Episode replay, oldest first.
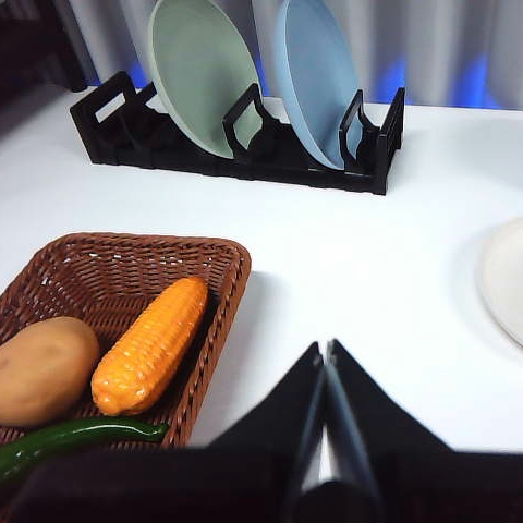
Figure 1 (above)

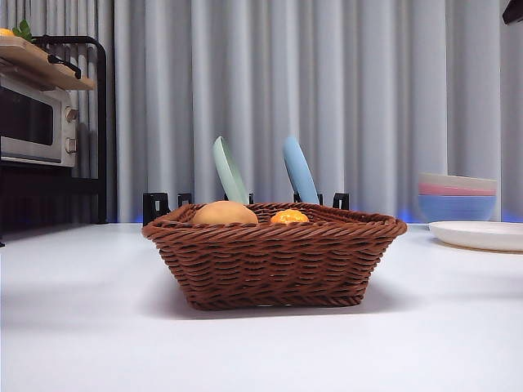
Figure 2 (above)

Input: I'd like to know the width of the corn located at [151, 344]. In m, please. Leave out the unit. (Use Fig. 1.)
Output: 0.046
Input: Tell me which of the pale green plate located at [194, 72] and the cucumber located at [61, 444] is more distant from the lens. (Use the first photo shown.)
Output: pale green plate
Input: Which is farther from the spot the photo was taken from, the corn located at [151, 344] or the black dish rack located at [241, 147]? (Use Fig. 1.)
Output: black dish rack
